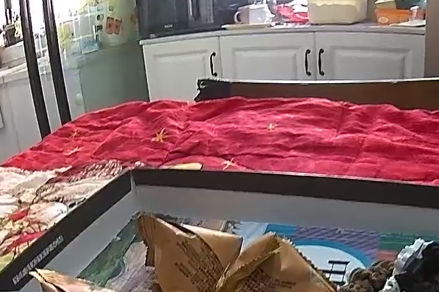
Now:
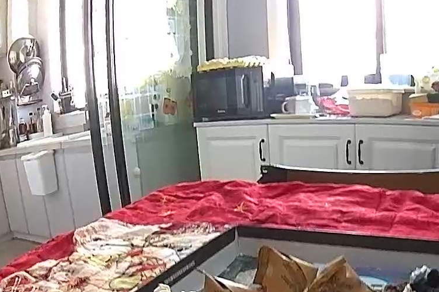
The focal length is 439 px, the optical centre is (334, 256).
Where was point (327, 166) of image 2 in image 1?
[284, 78]
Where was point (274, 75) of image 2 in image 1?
out of view
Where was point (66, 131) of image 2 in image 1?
[11, 63]
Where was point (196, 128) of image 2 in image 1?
[142, 46]
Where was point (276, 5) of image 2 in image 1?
out of view
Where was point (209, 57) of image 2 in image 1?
out of view
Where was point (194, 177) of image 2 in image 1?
[142, 98]
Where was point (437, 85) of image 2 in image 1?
out of view
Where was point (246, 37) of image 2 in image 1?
out of view
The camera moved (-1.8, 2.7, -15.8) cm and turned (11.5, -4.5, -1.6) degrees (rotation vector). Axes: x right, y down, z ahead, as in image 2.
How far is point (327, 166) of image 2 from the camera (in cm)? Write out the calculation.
Same point in image 1: (284, 78)
Lens distortion: too large to triangulate
Estimated depth ≈ 203.0 cm
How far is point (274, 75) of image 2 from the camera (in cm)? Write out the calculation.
Same point in image 1: out of view, so can't triangulate
Estimated depth ≈ 210.0 cm
